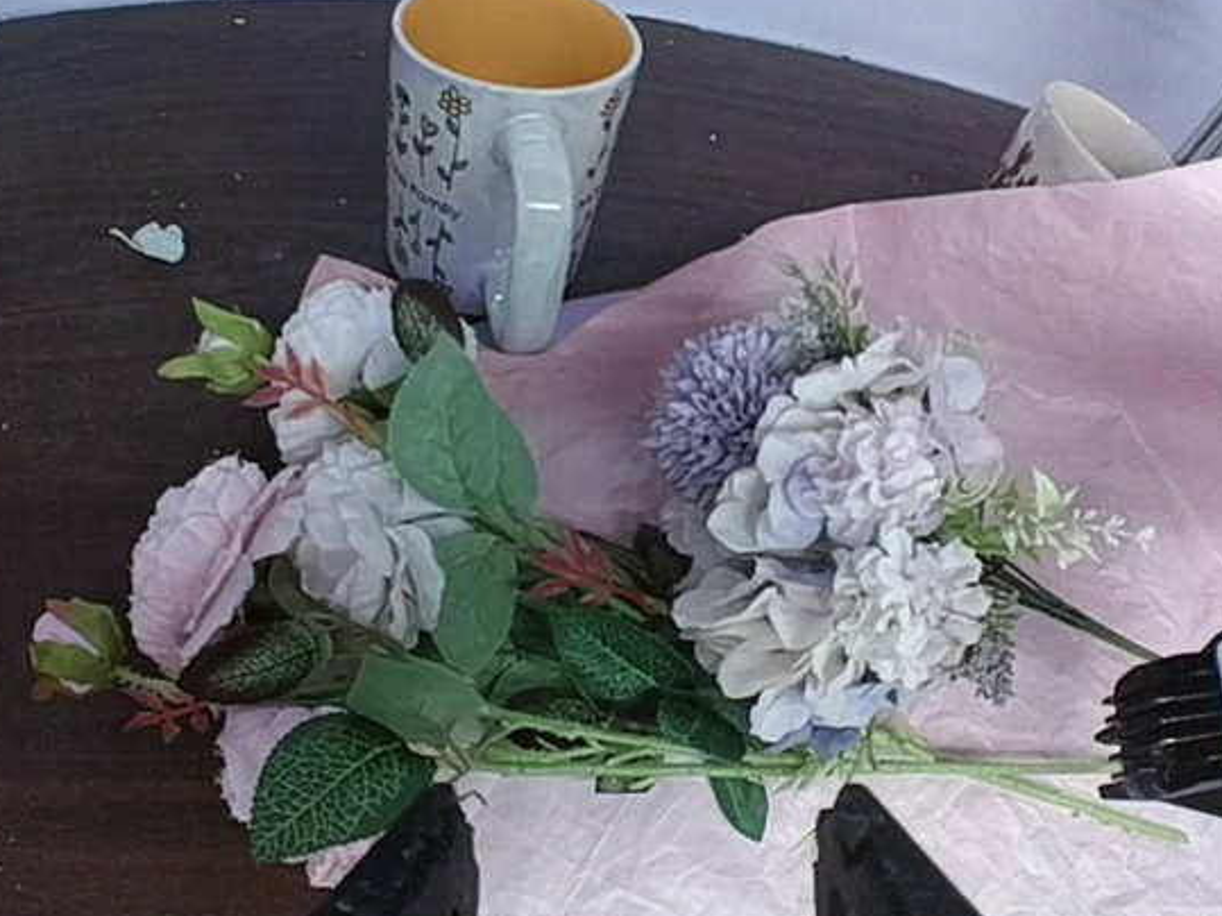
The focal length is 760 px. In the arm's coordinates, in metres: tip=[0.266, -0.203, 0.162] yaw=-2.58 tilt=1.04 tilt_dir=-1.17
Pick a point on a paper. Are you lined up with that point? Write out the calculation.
Paper: pixel (1155, 314)
Spot straight below the gripper: (521, 852)
Gap right in the picture ≈ 0.260 m
Gap up in the picture ≈ 0.204 m
Picture right, in the arm's axes = (cos(yaw), sin(yaw)) = (cos(-2.58), sin(-2.58)) = (-0.846, -0.533)
Picture up, in the arm's axes = (-sin(yaw), cos(yaw)) = (0.533, -0.846)
Move = gap right × picture right + gap up × picture up = 0.260 × (-0.846, -0.533) + 0.204 × (0.533, -0.846) = (-0.111, -0.311) m
New position = tip + move = (0.266, -0.203) + (-0.111, -0.311) = (0.155, -0.514) m
Distance to move = √((-0.111)² + (-0.311)²) = 0.330 m
Lined up (within 0.02 m)? 0.330 ≥ 0.02, so no
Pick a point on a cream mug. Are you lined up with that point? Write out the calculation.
Cream mug: pixel (1068, 146)
Spot straight below the gripper: (521, 852)
Gap right in the picture ≈ 0.187 m
Gap up in the picture ≈ 0.244 m
Picture right, in the arm's axes = (cos(yaw), sin(yaw)) = (cos(-2.58), sin(-2.58)) = (-0.846, -0.533)
Picture up, in the arm's axes = (-sin(yaw), cos(yaw)) = (0.533, -0.846)
Move = gap right × picture right + gap up × picture up = 0.187 × (-0.846, -0.533) + 0.244 × (0.533, -0.846) = (-0.028, -0.306) m
New position = tip + move = (0.266, -0.203) + (-0.028, -0.306) = (0.238, -0.509) m
Distance to move = √((-0.028)² + (-0.306)²) = 0.307 m
Lined up (within 0.02 m)? 0.307 ≥ 0.02, so no
